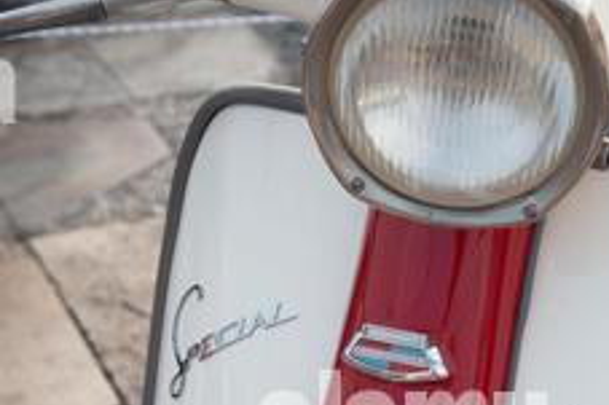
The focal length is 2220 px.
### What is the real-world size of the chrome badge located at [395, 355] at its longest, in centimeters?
About 5.4 cm

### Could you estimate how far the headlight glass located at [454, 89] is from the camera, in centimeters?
About 109.4 cm

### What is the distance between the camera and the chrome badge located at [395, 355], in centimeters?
About 118.8 cm

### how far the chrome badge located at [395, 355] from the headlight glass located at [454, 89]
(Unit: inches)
About 6.3 in

